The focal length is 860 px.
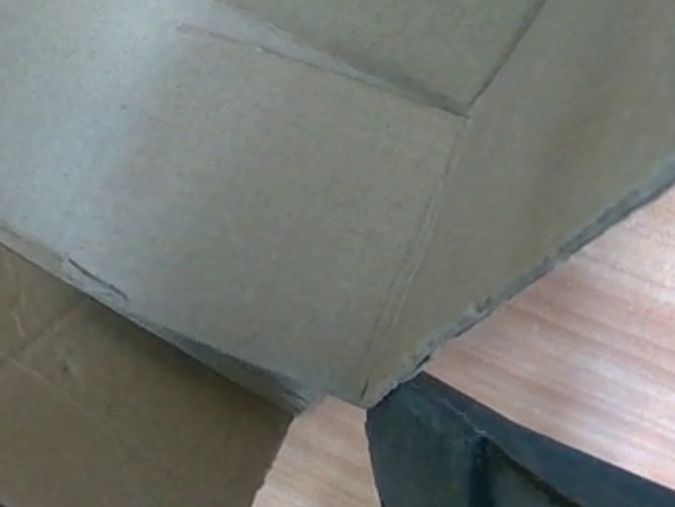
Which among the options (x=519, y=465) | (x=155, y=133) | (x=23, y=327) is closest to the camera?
(x=519, y=465)

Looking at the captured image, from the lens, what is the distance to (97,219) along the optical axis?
161 mm

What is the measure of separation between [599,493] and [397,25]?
0.286ft

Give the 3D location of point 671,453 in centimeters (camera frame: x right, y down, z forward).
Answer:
(5.7, 3.5, 16.6)

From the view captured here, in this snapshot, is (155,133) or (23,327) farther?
(155,133)

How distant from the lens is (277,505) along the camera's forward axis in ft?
0.54

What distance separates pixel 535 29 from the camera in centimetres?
13.3

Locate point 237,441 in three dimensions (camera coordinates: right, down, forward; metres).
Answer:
(-0.018, 0.033, 0.150)

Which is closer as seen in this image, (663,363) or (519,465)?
(519,465)

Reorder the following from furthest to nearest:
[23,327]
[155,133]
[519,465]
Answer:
[155,133]
[23,327]
[519,465]

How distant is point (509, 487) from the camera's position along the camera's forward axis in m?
0.09

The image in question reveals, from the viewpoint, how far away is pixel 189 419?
5.78 inches

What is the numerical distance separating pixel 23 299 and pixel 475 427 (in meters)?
0.08

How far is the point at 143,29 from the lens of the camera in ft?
0.54

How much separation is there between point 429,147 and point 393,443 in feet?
0.18

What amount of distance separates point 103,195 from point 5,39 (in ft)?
0.12

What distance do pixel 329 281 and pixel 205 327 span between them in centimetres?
2.4

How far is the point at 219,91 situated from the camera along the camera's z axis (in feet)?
0.53

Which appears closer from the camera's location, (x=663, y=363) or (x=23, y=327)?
(x=23, y=327)

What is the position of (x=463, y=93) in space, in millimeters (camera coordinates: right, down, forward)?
(21, -28, 157)

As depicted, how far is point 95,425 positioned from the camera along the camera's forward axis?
13.1 centimetres

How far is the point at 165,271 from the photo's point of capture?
160 millimetres

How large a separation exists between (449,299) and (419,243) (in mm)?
38
